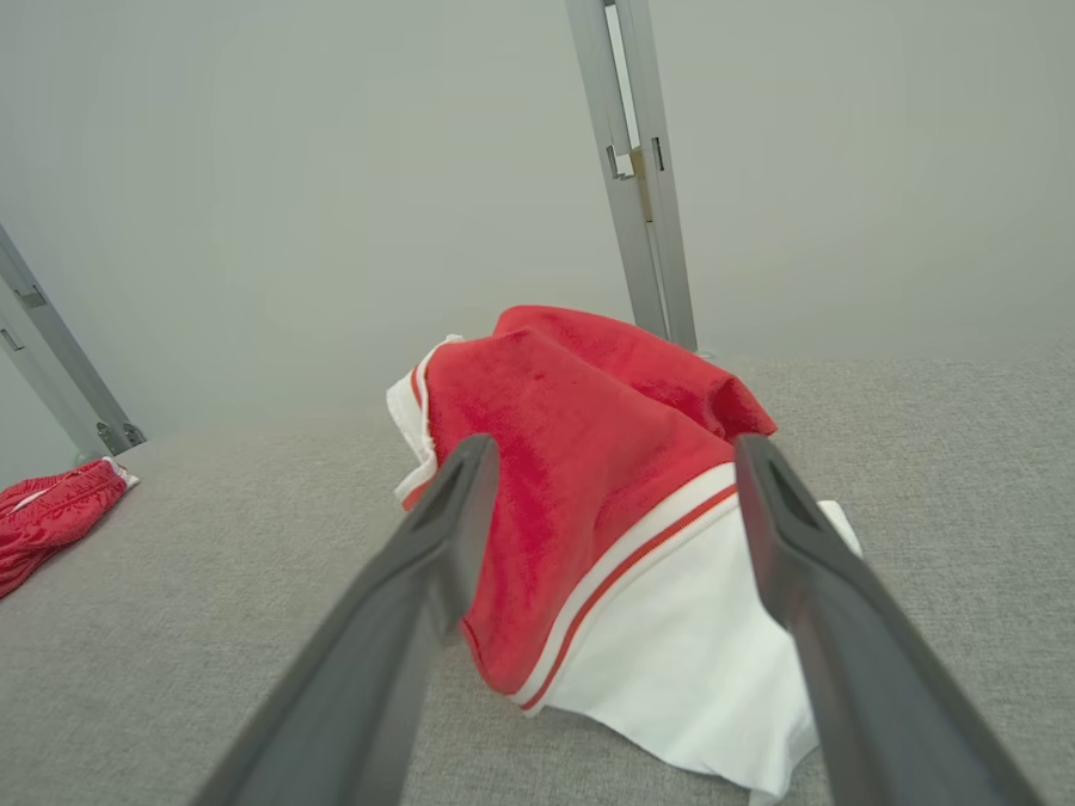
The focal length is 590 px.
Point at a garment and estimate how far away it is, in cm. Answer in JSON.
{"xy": [597, 488], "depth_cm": 19.9}
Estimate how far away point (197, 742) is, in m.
0.242
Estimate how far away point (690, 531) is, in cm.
21.9
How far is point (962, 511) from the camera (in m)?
0.256
